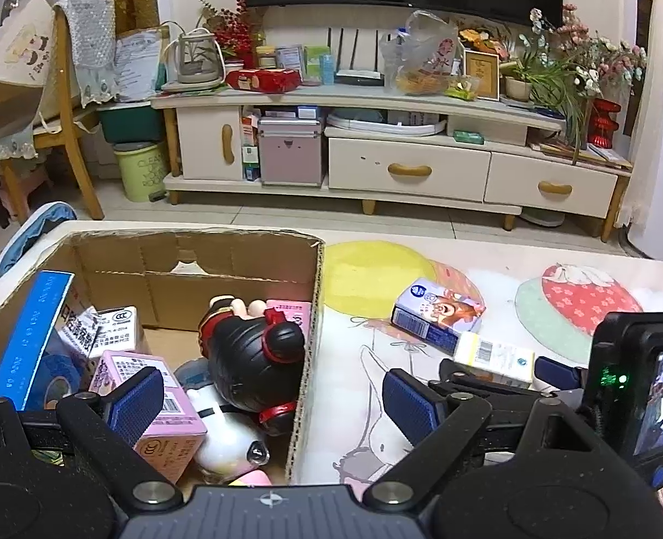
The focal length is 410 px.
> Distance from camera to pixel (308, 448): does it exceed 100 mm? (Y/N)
Y
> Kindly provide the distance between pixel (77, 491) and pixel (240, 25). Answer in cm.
~160 cm
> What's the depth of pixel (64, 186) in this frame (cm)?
~166 cm
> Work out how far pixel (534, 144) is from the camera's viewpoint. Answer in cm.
~126 cm
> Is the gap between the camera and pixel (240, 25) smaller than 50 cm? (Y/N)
N
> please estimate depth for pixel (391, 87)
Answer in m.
~1.20 m
